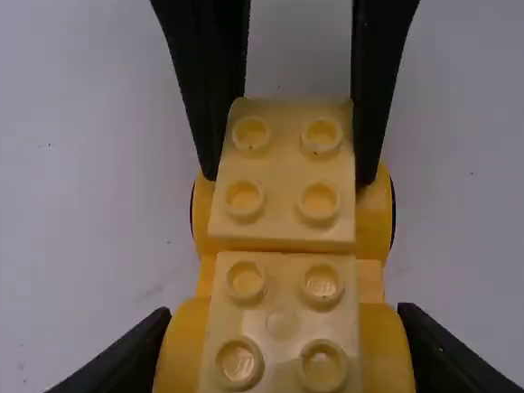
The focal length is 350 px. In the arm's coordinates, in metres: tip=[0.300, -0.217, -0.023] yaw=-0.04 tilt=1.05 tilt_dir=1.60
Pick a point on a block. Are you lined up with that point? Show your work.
Block: pixel (281, 351)
Where the gripper would land, going straight down: (286, 325)
Error right in the picture ≈ 0.001 m
Error up in the picture ≈ -0.011 m
Picture right, in the arm's axes = (cos(yaw), sin(yaw)) = (cos(-0.04), sin(-0.04)) = (0.999, -0.040)
Picture up, in the arm's axes = (-sin(yaw), cos(yaw)) = (0.040, 0.999)
Move = error right * picture right + error up * picture up = 0.001 * (0.999, -0.040) + (-0.011) * (0.040, 0.999) = (0.001, -0.011) m
New position = tip + move = (0.300, -0.217) + (0.001, -0.011) = (0.301, -0.228) m
Distance to move = sqrt(0.001^2 + (-0.011)^2) = 0.011 m
Lined up (within 0.02 m)? 0.011 < 0.02, so yes
